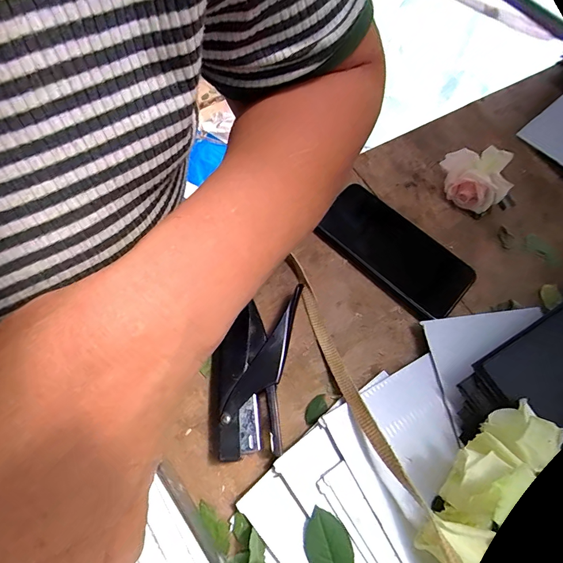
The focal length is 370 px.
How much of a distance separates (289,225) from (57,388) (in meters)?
0.116

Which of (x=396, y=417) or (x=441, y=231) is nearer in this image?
(x=396, y=417)

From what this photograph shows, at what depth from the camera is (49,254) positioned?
5.51 inches

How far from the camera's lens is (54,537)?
11.1 centimetres

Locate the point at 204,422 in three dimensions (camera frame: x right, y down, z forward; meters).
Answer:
(-0.063, 0.116, 0.299)

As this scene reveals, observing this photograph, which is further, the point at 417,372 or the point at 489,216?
the point at 489,216

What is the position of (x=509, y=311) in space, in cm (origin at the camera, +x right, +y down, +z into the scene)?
(21.3, 2.8, 34.0)

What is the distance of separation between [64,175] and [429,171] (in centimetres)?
38.3

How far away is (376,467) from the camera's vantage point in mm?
278

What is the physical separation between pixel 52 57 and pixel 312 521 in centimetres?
30.1

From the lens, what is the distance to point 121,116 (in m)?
0.133

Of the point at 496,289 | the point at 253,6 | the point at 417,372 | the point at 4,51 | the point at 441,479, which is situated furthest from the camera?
the point at 496,289

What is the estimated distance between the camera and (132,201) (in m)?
0.154

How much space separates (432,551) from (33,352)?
0.906 ft

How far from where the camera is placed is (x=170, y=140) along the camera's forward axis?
14.8 centimetres

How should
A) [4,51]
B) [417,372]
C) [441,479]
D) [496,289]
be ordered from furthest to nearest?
[496,289] → [417,372] → [441,479] → [4,51]

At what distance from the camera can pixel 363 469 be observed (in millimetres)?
277

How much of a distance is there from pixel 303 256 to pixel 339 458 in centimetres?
18.3

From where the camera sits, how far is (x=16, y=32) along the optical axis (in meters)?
0.105

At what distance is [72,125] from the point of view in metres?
0.125

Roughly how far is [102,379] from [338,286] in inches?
10.36

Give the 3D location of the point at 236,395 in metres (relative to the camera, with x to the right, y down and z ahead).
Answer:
(-0.036, 0.089, 0.287)

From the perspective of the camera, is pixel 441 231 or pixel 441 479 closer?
pixel 441 479
